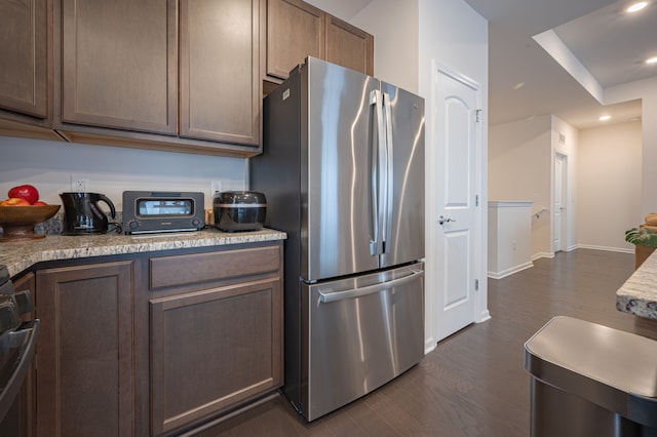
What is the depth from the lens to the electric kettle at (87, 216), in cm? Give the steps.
Edge pixels: (63, 214), (116, 214)
True size across the line of sight ≈ 27.5 cm
Size in pixels = 116 - 63 = 53 px
Focal length ≈ 280 px
Depth = focal length * true size / size in pixels = 280 * 27.5 / 53 = 145.3 cm
